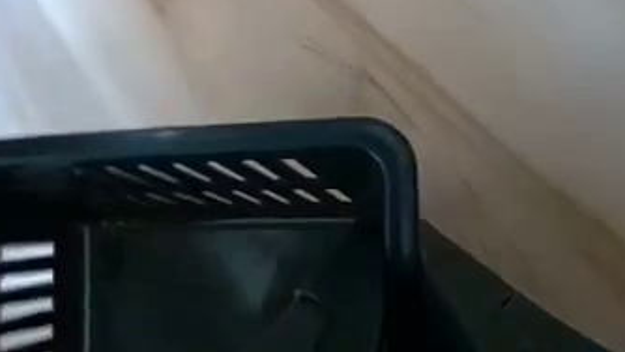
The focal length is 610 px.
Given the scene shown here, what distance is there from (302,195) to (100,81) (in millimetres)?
147

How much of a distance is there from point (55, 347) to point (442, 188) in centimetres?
10.8

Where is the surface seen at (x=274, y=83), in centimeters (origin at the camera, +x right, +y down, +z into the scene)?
(-1.1, -2.8, 17.9)

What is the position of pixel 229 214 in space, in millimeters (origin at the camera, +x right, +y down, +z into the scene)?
(-20, 9, 150)

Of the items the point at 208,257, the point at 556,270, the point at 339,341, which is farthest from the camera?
the point at 208,257

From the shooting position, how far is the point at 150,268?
162 mm

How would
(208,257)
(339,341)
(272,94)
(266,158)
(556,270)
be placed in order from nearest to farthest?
1. (339,341)
2. (266,158)
3. (556,270)
4. (208,257)
5. (272,94)

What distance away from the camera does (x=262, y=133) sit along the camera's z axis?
97 mm

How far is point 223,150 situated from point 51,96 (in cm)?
19.8

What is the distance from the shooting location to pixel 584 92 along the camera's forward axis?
0.396 feet

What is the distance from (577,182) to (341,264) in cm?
6.5

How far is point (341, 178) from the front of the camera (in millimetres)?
110

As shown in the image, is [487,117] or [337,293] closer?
[337,293]

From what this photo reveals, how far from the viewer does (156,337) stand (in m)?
0.160

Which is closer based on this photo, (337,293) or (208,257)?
(337,293)

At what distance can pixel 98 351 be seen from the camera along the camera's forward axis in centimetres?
16.5

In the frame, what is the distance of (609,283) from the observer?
4.74 inches

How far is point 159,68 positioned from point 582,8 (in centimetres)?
14.6

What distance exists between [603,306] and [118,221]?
0.119m

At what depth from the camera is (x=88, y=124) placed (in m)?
0.248

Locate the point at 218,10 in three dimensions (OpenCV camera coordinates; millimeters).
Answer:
(-30, -53, 194)

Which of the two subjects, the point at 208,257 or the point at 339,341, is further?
the point at 208,257

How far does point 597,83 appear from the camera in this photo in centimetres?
11.9
